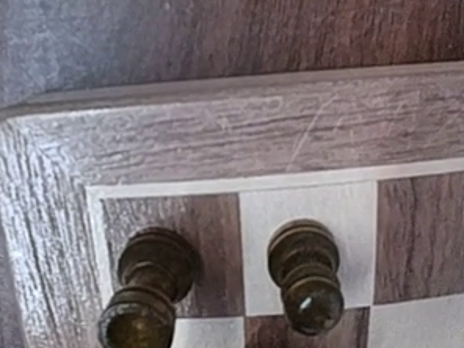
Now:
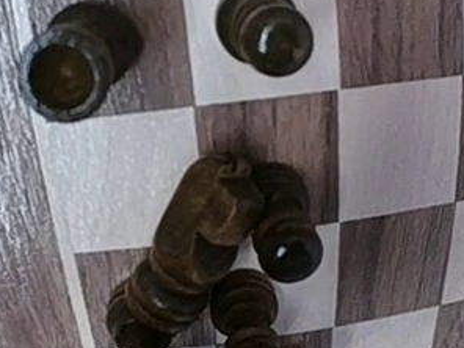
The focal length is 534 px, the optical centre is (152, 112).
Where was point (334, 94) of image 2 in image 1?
[367, 310]
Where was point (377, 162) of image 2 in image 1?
out of view
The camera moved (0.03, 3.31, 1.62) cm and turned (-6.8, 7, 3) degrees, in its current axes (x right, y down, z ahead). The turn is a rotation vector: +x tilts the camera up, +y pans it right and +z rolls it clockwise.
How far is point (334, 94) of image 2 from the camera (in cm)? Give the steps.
Same point in image 1: (367, 310)
Lens distortion: too large to triangulate
Estimated depth ≈ 10.4 cm
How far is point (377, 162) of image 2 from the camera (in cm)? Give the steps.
Same point in image 1: out of view, so can't triangulate
Estimated depth ≈ 10.8 cm
